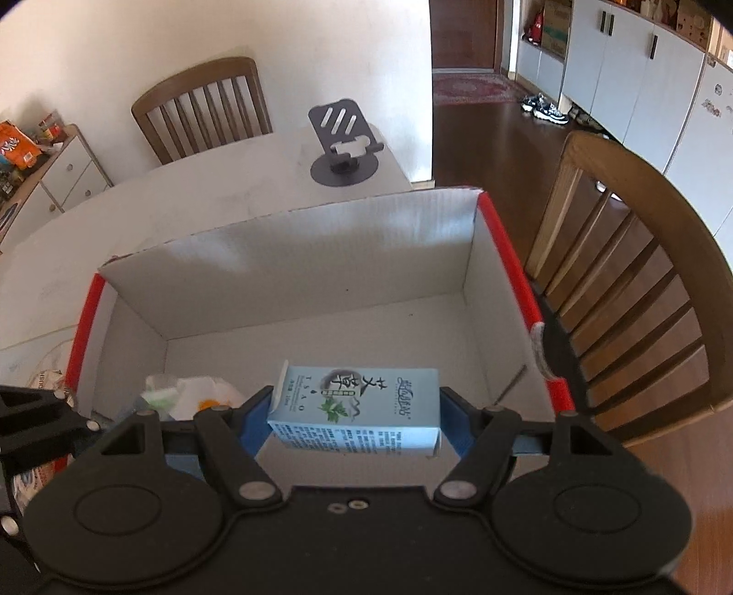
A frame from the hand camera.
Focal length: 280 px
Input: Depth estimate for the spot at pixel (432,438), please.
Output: 0.106m.
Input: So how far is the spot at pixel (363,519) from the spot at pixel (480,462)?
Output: 0.035m.
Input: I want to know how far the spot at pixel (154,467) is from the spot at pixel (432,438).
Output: 0.097m.
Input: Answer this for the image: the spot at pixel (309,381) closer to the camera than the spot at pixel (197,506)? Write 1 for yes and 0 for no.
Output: 0
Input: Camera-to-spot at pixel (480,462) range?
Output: 0.066m.
